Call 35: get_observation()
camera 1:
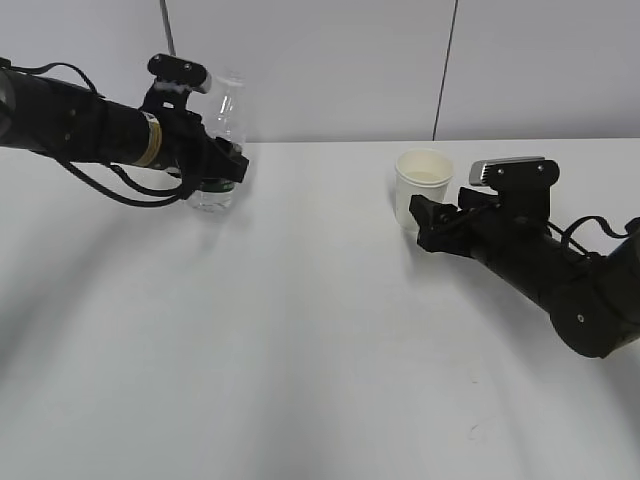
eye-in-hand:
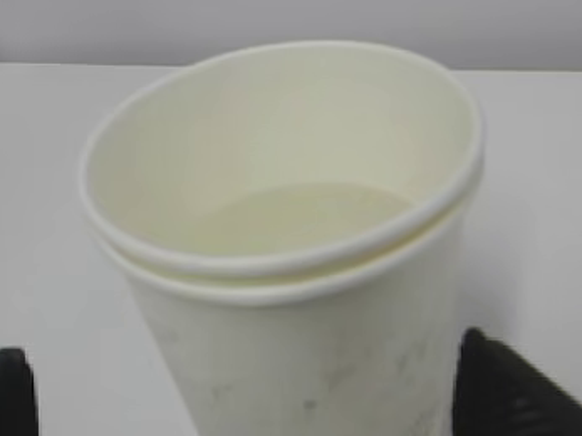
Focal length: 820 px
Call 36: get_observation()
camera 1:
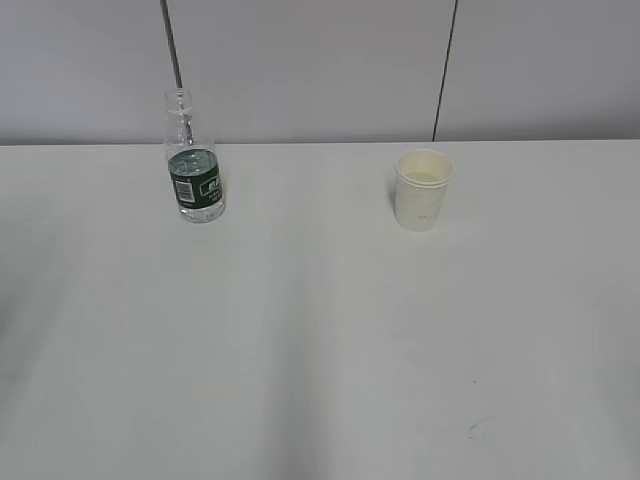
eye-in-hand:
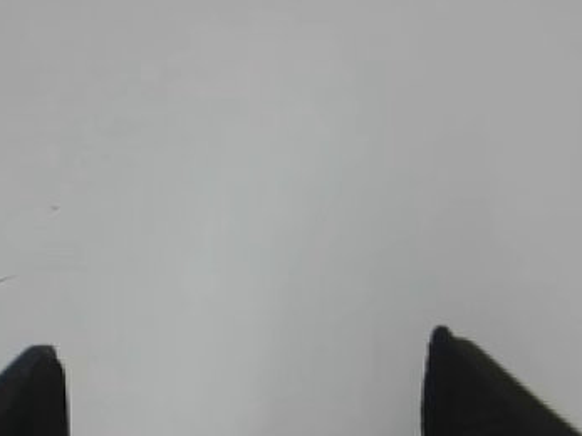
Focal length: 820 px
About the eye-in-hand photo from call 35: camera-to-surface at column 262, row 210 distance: 19.5 centimeters
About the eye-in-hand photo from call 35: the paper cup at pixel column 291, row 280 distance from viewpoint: 12.4 centimeters
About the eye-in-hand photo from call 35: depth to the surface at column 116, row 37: 40.0 centimeters
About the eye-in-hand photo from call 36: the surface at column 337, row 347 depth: 36.9 centimeters
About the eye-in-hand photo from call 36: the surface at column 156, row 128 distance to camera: 44.0 centimeters
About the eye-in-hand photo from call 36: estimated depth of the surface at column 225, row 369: 36.1 centimeters
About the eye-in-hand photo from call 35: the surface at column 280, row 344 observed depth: 13.3 centimeters
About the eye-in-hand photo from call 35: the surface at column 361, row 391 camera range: 14.6 centimeters
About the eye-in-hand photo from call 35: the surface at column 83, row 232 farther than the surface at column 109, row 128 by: 12.9 centimeters
